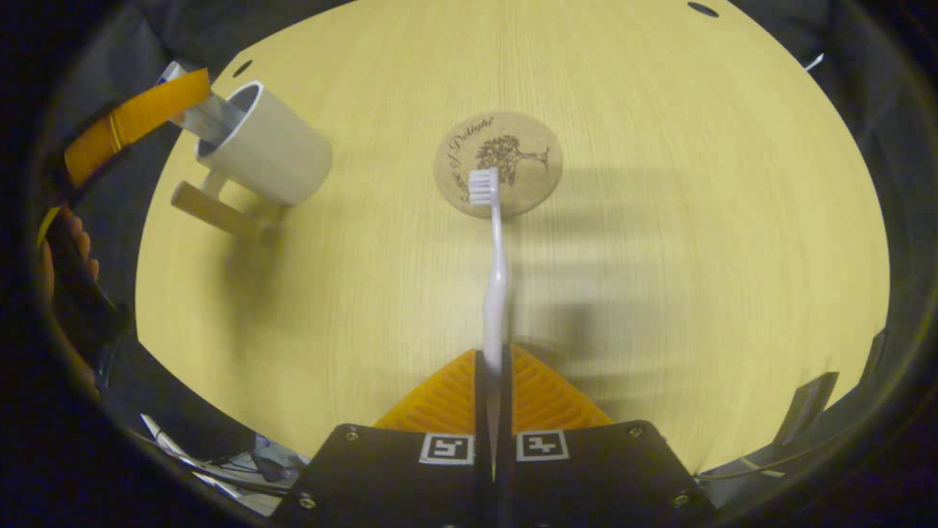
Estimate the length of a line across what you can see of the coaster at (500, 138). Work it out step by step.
Physical span ≈ 9.2 cm
Edge pixels: (433, 167), (561, 161)
Span in the image = sqrt((561 - 433)^2 + (167 - 161)^2) = 128 px
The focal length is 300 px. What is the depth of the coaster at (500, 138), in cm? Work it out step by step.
Depth = focal length * physical span / span in the image = 300 * 9.2 / 128 = 21.6 cm
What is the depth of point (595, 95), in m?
0.226
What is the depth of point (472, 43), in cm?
27.9
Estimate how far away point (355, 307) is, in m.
0.196
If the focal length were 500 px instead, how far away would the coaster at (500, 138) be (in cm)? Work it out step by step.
Depth = focal length * physical span / span in the image = 500 * 9.2 / 128 = 35.9 cm
